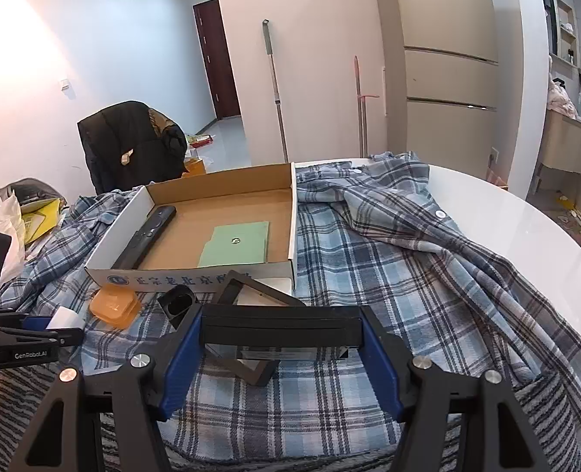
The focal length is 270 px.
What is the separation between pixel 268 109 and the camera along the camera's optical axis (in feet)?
5.180

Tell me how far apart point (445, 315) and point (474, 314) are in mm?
32

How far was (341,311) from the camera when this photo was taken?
11.2cm

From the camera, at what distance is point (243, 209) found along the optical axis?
0.354 m

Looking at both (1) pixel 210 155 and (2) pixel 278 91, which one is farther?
(1) pixel 210 155

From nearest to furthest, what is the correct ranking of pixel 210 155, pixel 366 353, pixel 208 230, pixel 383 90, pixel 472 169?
1. pixel 366 353
2. pixel 208 230
3. pixel 472 169
4. pixel 383 90
5. pixel 210 155

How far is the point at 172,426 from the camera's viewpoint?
5.69 inches

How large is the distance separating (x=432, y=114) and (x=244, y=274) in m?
1.261

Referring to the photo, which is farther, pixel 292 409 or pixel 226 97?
pixel 226 97

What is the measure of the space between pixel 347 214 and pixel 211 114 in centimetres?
442.2

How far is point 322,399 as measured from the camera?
0.524 ft

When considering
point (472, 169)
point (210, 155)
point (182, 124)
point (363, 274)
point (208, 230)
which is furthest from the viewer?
point (182, 124)

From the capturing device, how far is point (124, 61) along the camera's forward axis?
184.0cm

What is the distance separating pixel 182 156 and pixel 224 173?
4.210 ft

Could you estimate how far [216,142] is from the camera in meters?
3.140

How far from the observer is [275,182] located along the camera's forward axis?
1.221 feet

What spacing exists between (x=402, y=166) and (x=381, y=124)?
4.640 ft

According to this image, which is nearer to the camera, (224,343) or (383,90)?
(224,343)

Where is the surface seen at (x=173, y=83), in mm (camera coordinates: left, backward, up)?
(1485, -2788, 1978)

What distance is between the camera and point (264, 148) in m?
1.749

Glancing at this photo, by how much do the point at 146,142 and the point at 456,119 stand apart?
1.650 metres

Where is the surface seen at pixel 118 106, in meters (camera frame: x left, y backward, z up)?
(0.985, -1.170, 0.760)

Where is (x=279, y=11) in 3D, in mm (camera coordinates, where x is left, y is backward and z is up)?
(46, -1170, 1349)
